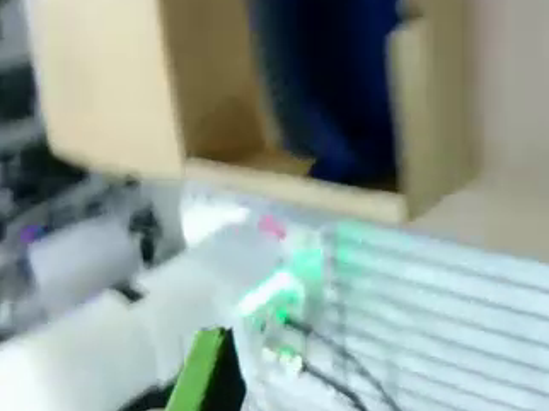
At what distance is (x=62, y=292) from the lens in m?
2.247

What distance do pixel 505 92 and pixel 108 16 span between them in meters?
0.287

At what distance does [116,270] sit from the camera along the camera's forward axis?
2408mm

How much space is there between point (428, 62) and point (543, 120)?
87 mm

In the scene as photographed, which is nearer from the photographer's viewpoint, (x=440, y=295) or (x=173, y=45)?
(x=173, y=45)

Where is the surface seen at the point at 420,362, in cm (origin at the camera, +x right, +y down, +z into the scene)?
(15.6, 17.3, 65.4)

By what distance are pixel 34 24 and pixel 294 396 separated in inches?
22.99

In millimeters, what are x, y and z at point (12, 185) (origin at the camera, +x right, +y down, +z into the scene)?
(-1141, -79, 2546)

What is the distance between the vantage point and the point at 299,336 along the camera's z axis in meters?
0.724

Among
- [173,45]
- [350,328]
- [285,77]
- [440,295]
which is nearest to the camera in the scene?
[285,77]

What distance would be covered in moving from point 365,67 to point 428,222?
125 millimetres

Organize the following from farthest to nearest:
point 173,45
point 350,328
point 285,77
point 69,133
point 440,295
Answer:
point 350,328, point 440,295, point 69,133, point 173,45, point 285,77

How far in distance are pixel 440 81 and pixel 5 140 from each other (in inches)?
74.47

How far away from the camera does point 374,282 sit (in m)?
0.659

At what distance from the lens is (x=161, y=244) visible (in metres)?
2.527

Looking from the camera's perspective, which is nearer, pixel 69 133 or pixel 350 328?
pixel 69 133

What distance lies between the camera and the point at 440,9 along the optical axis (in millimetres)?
303

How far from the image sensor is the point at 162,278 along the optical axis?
66.8 cm

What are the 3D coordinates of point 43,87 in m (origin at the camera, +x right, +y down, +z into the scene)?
(-0.220, -0.107, 0.553)

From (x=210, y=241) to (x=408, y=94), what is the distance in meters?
0.479

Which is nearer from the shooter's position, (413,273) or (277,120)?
(277,120)

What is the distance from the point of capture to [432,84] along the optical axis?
308mm

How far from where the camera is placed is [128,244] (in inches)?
96.03
